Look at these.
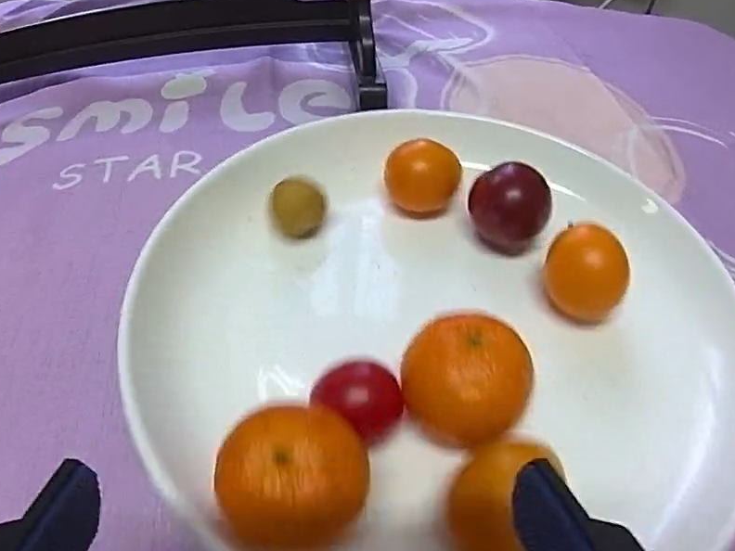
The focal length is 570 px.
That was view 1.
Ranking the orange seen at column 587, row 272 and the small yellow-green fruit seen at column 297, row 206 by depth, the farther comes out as the small yellow-green fruit.
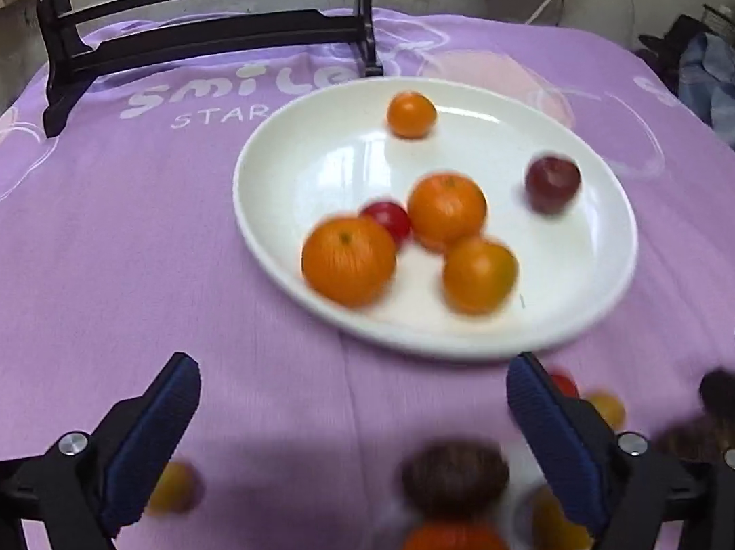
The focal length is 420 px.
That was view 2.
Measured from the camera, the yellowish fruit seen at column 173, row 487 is 14.2 centimeters away.
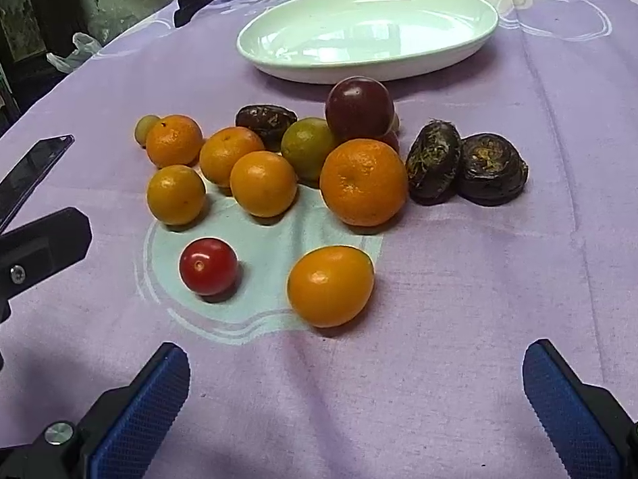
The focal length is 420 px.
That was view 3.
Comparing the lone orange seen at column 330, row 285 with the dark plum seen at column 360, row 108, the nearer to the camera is the lone orange.
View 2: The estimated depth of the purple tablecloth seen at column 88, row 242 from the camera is 24.1 centimeters.
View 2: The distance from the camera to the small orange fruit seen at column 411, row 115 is 29.9 centimeters.
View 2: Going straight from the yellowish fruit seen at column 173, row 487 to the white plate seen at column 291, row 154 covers 21.9 centimeters.
